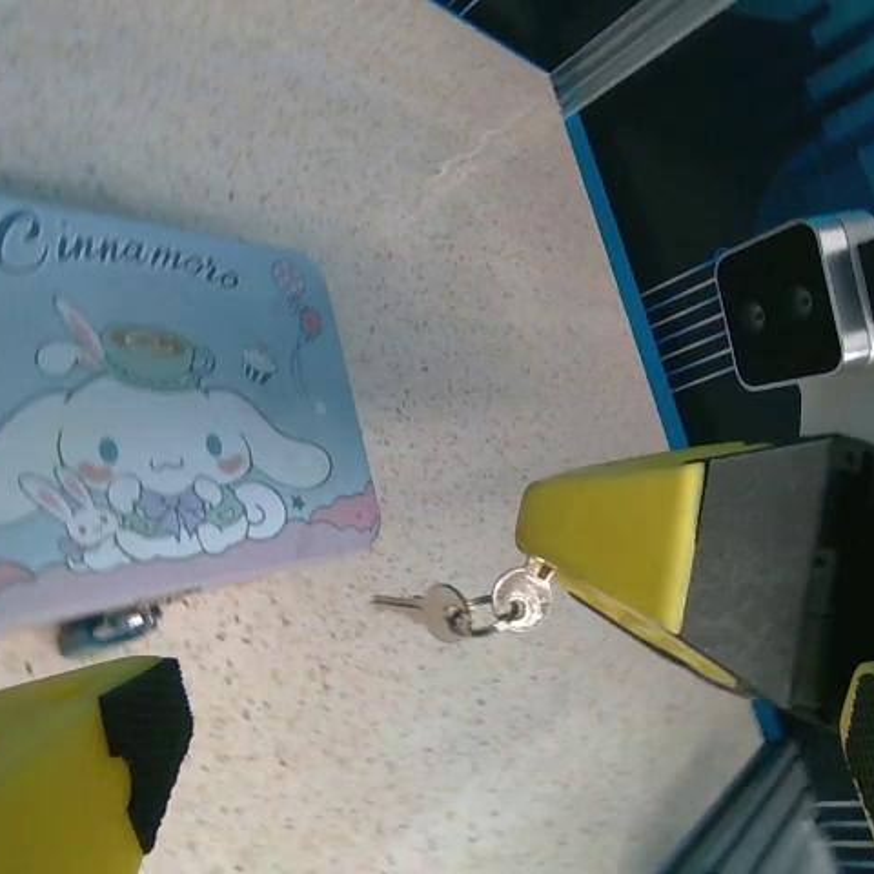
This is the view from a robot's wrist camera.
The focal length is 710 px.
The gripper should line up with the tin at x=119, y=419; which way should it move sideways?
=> Left.
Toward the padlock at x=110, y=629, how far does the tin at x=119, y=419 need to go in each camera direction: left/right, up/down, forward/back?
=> 12mm to the left, 70mm down, 16mm forward.
